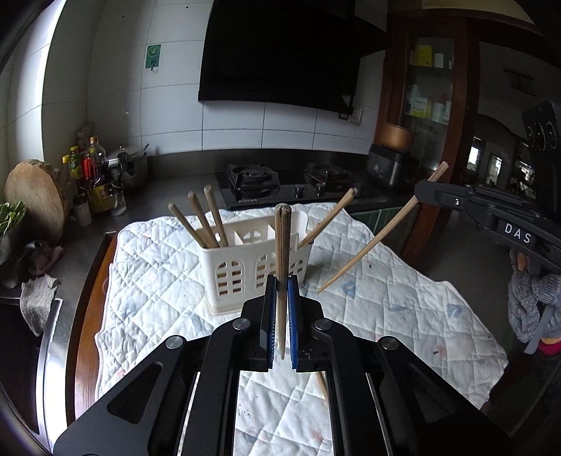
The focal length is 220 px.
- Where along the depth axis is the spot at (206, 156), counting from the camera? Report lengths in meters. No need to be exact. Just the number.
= 1.01
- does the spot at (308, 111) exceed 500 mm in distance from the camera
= yep
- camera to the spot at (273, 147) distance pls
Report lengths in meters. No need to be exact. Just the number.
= 1.16
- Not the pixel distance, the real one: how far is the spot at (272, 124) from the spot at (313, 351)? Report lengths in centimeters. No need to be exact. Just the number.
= 118
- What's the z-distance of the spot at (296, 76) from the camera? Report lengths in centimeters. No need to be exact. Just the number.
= 91
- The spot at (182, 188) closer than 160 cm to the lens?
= yep
